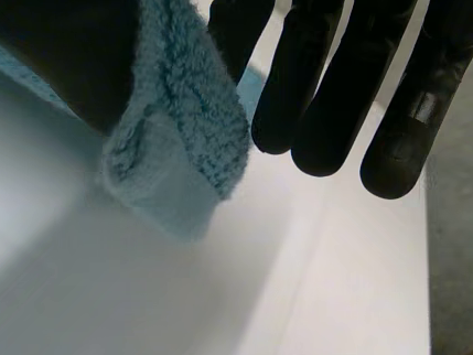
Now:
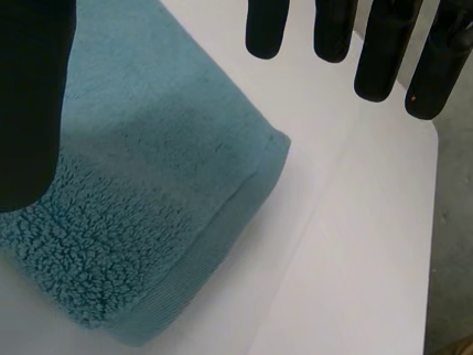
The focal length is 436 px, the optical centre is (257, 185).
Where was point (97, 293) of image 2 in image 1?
moved
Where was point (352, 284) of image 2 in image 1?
[356, 317]
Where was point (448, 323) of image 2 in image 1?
[454, 337]
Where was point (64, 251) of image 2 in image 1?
moved
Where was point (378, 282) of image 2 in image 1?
[381, 311]
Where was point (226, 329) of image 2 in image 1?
out of view
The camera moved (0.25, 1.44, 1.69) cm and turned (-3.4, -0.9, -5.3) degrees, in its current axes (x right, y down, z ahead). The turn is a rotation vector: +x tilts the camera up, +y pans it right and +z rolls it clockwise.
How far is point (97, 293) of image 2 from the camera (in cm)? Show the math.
Match in image 1: it moved, so can't triangulate
Depth: about 15.9 cm
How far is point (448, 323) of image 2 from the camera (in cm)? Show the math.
Match in image 1: (454, 337)
Lens distortion: small
Corrected for the turn = (454, 337) rotated by (3.4, 0.9, 5.3) degrees = (445, 327)
Parallax in y = 327 - 323 = 4 px, too small to triangulate
Depth: about 84.5 cm
